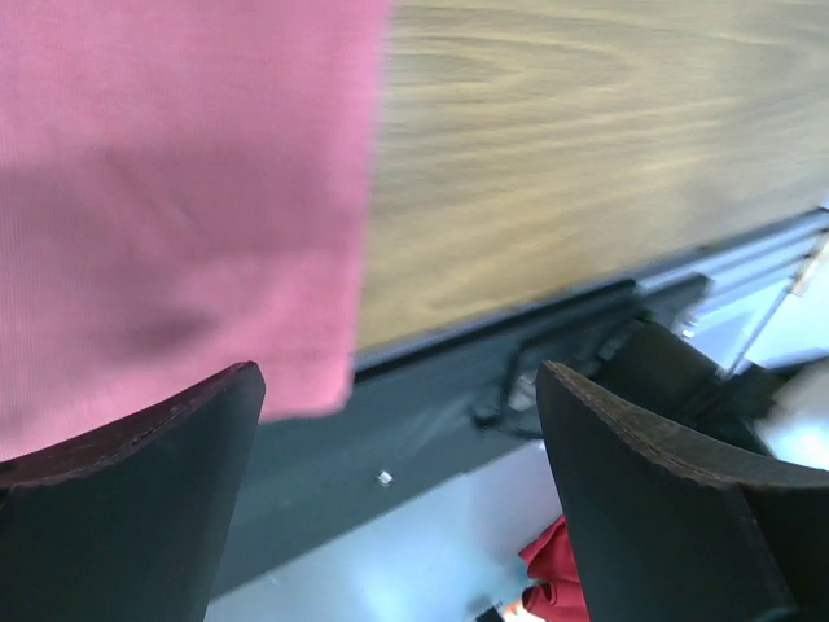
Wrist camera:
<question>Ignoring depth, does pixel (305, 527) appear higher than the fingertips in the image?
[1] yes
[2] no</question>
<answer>[2] no</answer>
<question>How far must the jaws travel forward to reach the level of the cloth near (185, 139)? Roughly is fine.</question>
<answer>4 cm.</answer>
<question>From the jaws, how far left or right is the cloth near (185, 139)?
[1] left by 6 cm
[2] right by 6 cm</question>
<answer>[1] left by 6 cm</answer>
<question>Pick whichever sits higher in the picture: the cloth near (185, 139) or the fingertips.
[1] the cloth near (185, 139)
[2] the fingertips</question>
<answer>[1] the cloth near (185, 139)</answer>
